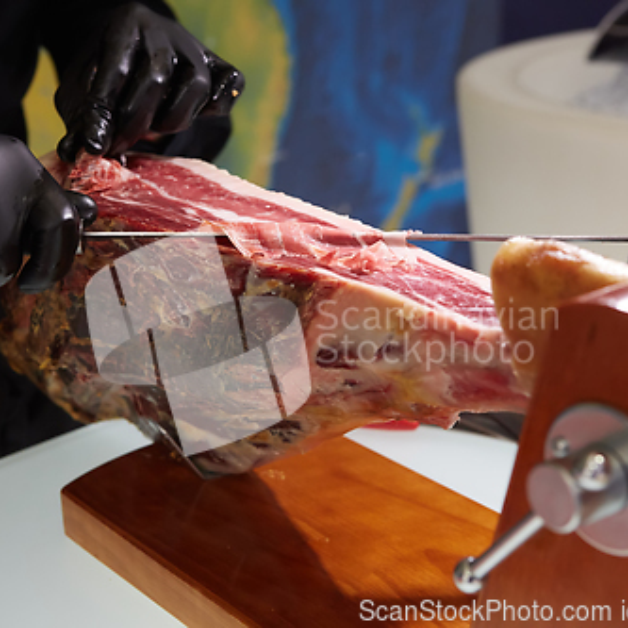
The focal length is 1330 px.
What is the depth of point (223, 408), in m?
0.686
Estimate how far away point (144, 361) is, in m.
0.694
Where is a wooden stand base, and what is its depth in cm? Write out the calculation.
Location: (281, 536)
Endpoints: (66, 525), (485, 547)
Size in the image = sqrt((485 - 66)^2 + (547 - 525)^2) = 420 px
Actual size: about 22.3 cm
Distance from the camera = focal length * actual size / size in the image = 1330 * 22.3 / 420 = 70.6 cm
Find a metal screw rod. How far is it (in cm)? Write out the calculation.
Location: (495, 555)
Endpoints: (455, 585), (540, 517)
Size in the image = sqrt((540 - 455)^2 + (585 - 517)^2) = 109 px
Actual size: about 4.1 cm
Distance from the camera = focal length * actual size / size in the image = 1330 * 4.1 / 109 = 50.0 cm
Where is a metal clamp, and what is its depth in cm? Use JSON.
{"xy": [587, 491], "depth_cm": 46.9}
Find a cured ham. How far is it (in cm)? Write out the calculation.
Location: (246, 321)
Endpoints: (8, 291), (510, 359)
Size in the image = sqrt((510 - 8)^2 + (359 - 291)^2) = 507 px
Actual size: about 25.2 cm
Distance from the camera = focal length * actual size / size in the image = 1330 * 25.2 / 507 = 66.1 cm
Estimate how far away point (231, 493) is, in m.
0.743
